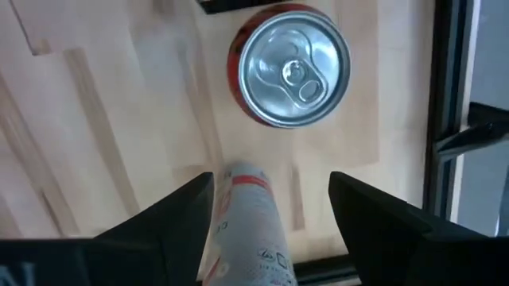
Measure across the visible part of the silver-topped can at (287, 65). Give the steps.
True span ~ 6.1 cm
Edges: (227, 65), (350, 65)
Span in pixels = 350 - 227 = 123 px
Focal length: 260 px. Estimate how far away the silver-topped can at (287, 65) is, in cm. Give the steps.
Distance = focal length * true span / span in pixels = 260 * 6.1 / 123 = 12.9 cm
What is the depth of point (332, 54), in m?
0.125
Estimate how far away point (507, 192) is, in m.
0.288
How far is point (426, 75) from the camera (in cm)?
25.2
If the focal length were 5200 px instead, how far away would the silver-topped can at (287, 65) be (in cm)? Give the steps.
Distance = focal length * true span / span in pixels = 5200 * 6.1 / 123 = 257.9 cm
